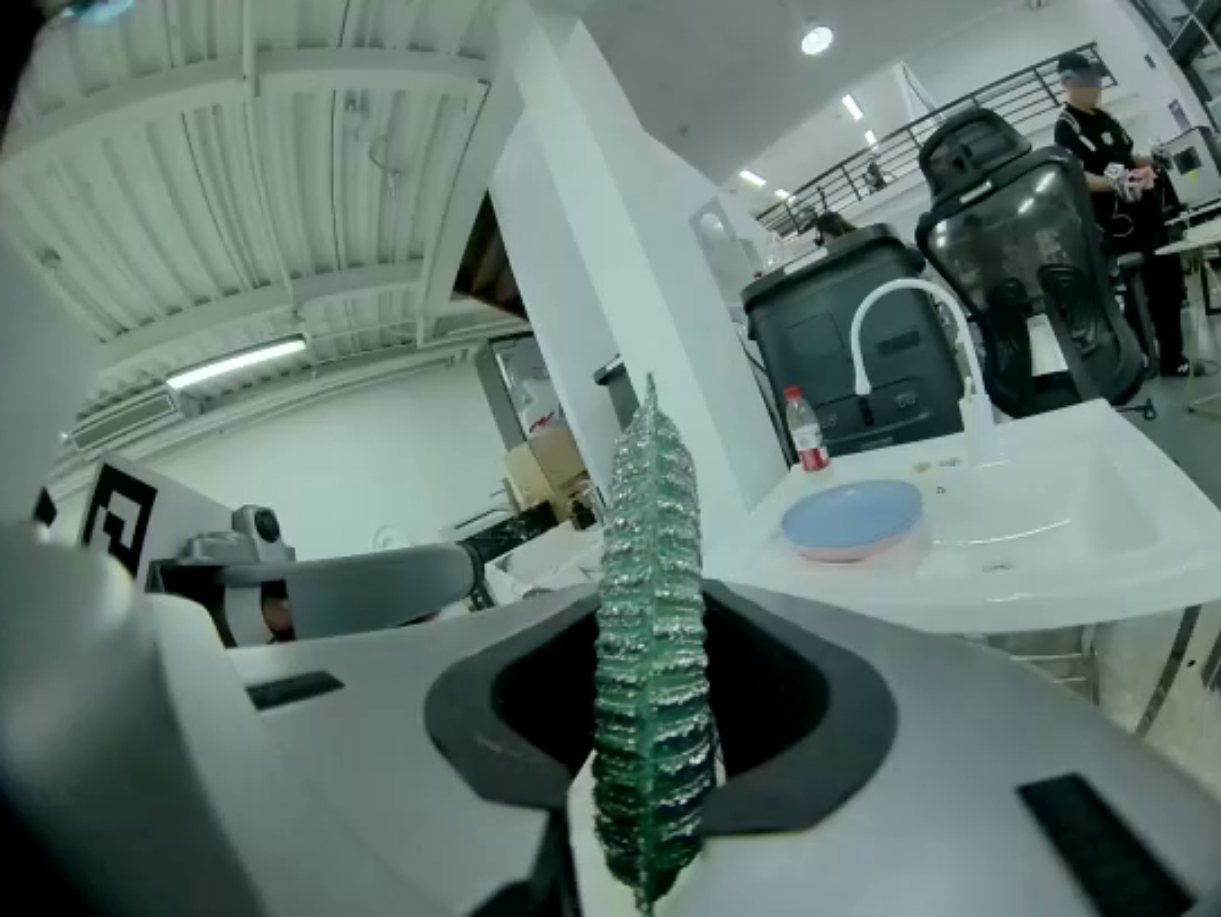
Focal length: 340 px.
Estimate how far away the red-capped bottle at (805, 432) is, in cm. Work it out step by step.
Real size ≈ 19.6 cm
Edges: (790, 387), (818, 470)
Apparent size = sqrt((818 - 790)^2 + (470 - 387)^2) = 88 px
Depth = focal length * real size / apparent size = 340 * 19.6 / 88 = 75.7 cm
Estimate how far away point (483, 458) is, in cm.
365.3
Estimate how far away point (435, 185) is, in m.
1.651
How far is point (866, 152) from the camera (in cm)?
429.6
